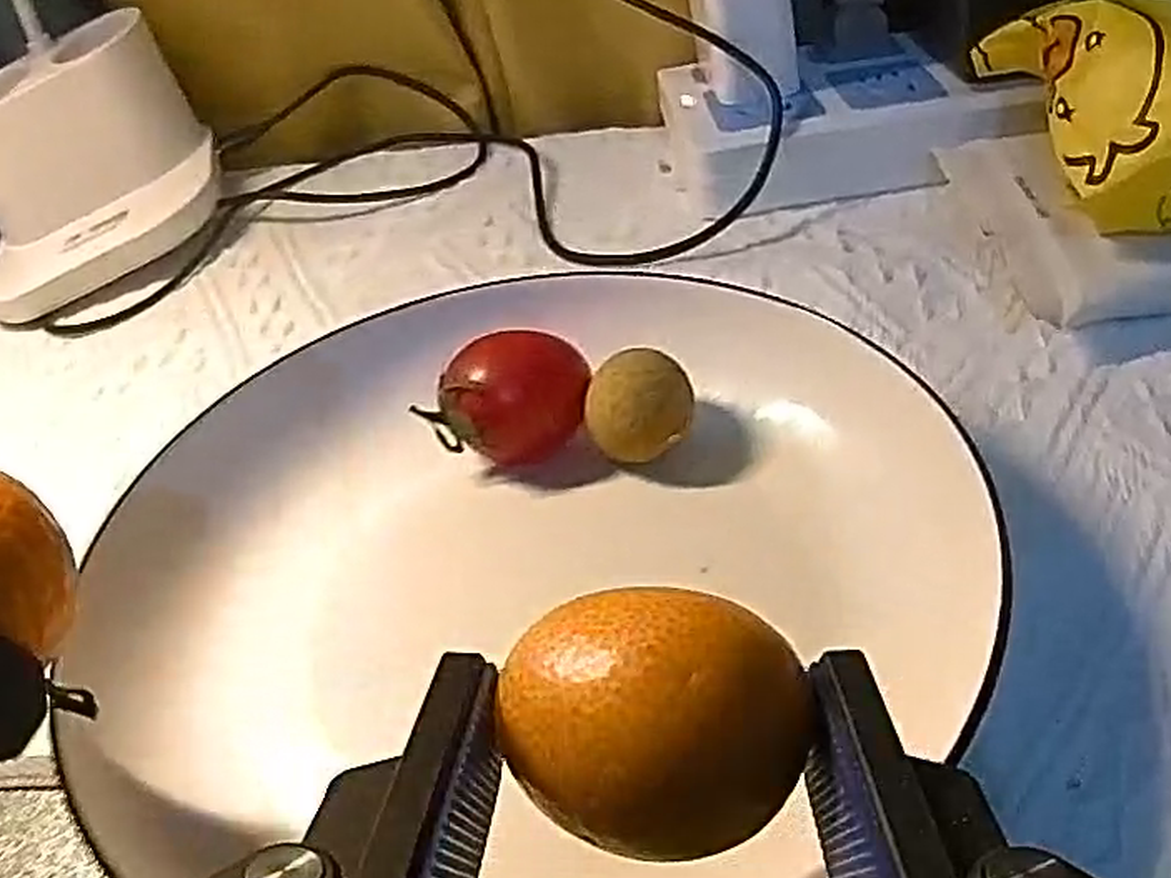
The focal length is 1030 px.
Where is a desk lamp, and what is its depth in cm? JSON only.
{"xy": [94, 165], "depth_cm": 34.5}
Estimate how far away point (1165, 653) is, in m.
0.175
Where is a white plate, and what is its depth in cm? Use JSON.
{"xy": [279, 587], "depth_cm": 21.0}
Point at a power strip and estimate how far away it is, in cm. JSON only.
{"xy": [872, 120], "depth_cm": 30.4}
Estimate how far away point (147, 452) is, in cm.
26.4
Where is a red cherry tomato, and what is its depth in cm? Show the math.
Location: (518, 384)
Endpoints: (450, 361), (575, 432)
Size in pixels = √((575 − 450)² + (432 − 361)²) = 144 px
Physical size ≈ 3.2 cm
Depth = focal length × physical size ÷ size in pixels = 1030 × 3.2 ÷ 144 = 22.9 cm
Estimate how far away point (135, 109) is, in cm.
34.5
